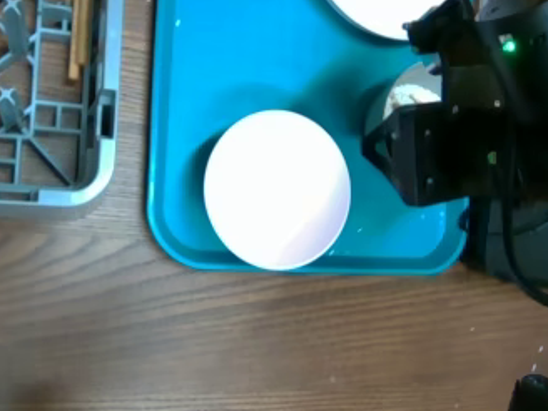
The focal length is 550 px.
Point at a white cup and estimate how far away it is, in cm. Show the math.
Location: (276, 174)
Opposite edges: (277, 111), (277, 269)
Span in pixels = 269 - 111 = 158 px
True span ≈ 12.1 cm
Distance = focal length * true span / span in pixels = 550 * 12.1 / 158 = 42.1 cm
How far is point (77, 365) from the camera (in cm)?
40.3
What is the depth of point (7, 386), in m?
0.39
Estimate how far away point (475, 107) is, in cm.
34.7
